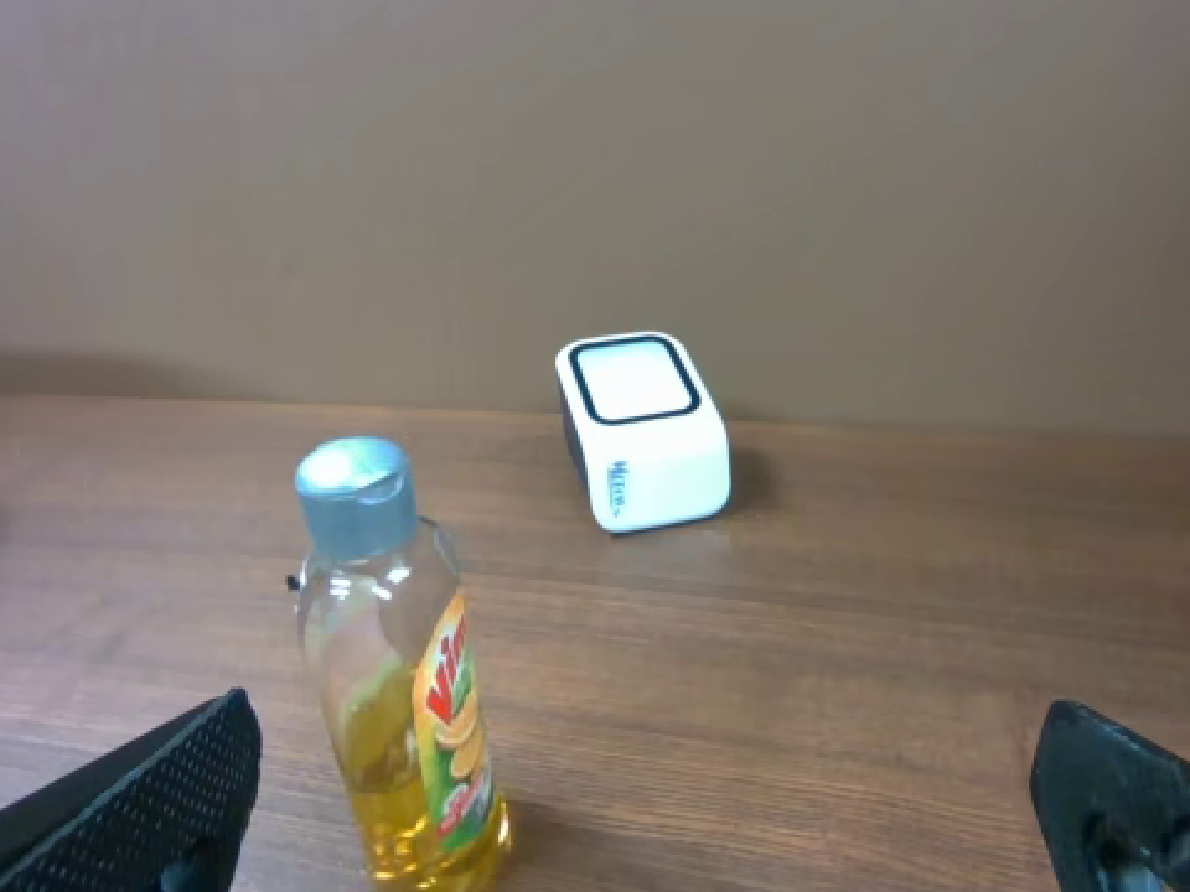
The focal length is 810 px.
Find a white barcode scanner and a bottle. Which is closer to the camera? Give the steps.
White barcode scanner: at (645, 429), depth ≈ 48.3 cm
Bottle: at (383, 610), depth ≈ 22.7 cm
Depths: 22.7 < 48.3
Answer: bottle
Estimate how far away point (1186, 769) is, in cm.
7.3
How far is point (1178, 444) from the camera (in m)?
0.56
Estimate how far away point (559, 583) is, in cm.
45.1
